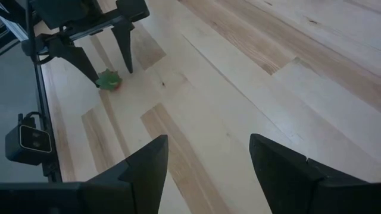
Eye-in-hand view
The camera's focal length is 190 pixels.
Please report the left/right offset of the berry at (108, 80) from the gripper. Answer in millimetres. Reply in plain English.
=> Compared with the fingertips, the berry at (108, 80) sits off to the side by 148 millimetres to the left.
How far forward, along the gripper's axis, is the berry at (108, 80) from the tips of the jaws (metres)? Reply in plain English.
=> Measured along the approach axis, the fingertips are short of the berry at (108, 80) by 0.219 metres.
